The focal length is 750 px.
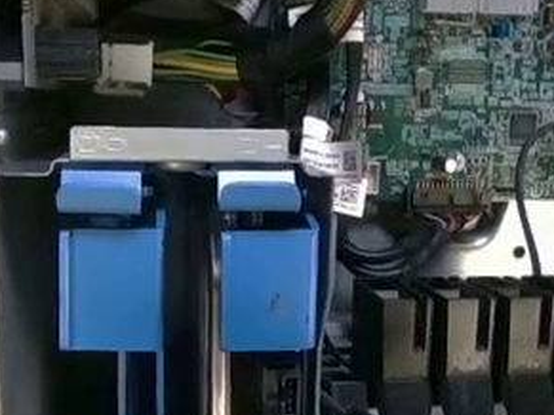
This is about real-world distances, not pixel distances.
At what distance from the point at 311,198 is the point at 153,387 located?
73 millimetres

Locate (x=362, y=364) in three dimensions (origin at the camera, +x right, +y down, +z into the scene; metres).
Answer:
(0.028, 0.052, 0.249)

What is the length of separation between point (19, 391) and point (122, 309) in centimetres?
2.9

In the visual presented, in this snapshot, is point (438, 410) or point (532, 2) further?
point (532, 2)

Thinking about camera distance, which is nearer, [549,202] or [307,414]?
[307,414]

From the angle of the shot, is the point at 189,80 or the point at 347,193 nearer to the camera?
the point at 189,80

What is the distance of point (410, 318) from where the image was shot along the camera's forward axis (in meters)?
0.235

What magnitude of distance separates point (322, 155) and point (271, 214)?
7.0cm

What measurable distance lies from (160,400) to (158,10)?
0.151 meters

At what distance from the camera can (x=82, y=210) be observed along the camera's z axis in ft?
0.484

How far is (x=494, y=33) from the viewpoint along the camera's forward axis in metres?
0.300

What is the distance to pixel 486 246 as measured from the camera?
1.078ft

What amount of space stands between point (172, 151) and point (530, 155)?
202mm

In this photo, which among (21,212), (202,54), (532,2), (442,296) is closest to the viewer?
(21,212)

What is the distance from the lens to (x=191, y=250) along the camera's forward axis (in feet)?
0.588

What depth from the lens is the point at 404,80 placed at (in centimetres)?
30.0

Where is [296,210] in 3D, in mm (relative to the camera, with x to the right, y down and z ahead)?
(4, 1, 166)

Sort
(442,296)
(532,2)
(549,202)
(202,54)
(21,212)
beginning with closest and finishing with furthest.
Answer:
(21,212), (202,54), (442,296), (532,2), (549,202)

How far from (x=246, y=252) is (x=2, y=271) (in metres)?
0.050

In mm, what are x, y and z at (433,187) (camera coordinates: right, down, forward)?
(62, -8, 304)

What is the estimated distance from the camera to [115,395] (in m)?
0.210

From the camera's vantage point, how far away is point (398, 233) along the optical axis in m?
0.310

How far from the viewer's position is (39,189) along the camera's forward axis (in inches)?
6.36
